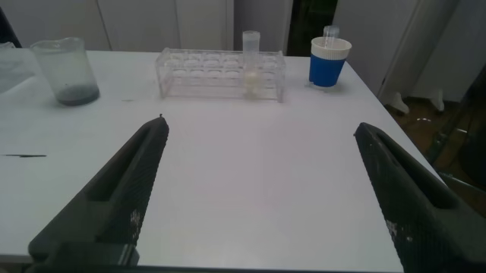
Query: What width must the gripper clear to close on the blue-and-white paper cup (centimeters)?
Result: 6.4 cm
